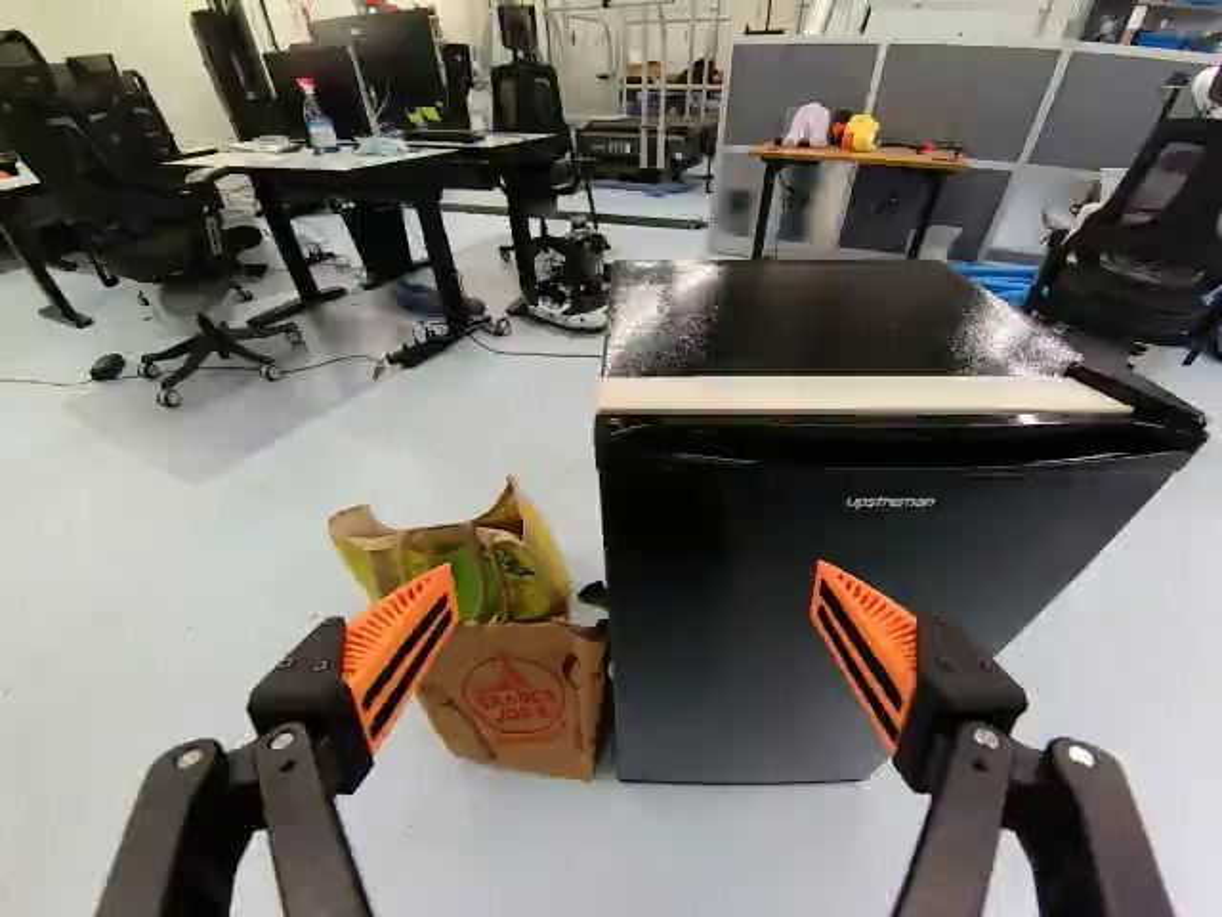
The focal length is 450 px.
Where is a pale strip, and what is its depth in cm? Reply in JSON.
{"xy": [860, 396], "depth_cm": 34.9}
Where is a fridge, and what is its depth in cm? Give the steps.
Position in the image: (793, 507)
Opposite edges: (602, 522), (1127, 522)
Apparent span = 1127 - 602 = 525 px
Physical span ≈ 44.0 cm
Depth = focal length × physical span / apparent span = 450 × 44.0 / 525 = 37.7 cm
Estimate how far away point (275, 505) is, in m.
1.35
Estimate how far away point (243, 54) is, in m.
2.94
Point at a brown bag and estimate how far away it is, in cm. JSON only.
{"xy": [512, 705], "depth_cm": 76.7}
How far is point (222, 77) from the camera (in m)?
3.11
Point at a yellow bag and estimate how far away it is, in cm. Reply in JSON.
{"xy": [373, 547], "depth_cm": 92.1}
